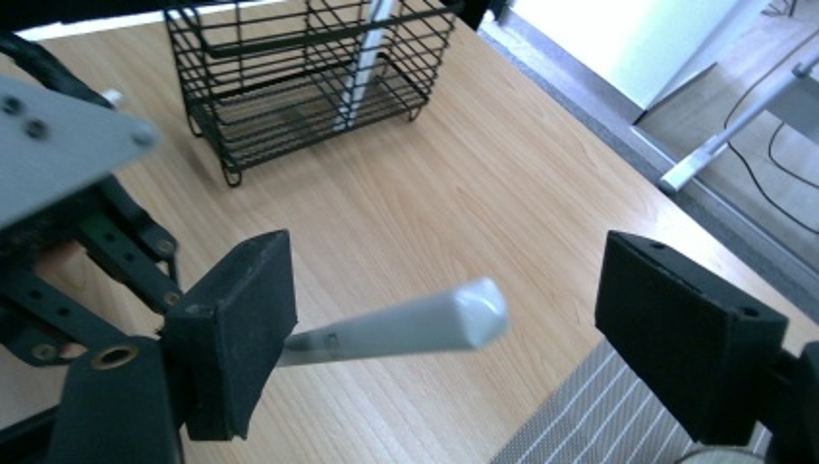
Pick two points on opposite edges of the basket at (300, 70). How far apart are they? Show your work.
Real span ≈ 24.2 cm
Opposite edges: (181, 94), (429, 89)
Span in pixels = √((429 - 181)² + (94 - 89)²) = 248 px
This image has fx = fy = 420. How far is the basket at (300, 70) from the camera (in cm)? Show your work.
Distance = focal length × real span / span in pixels = 420 × 24.2 / 248 = 41.0 cm
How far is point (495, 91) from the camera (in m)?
0.49
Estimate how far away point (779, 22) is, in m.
2.42
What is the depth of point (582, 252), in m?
0.38
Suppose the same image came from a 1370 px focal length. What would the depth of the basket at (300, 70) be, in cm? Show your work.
Distance = focal length × real span / span in pixels = 1370 × 24.2 / 248 = 133.7 cm
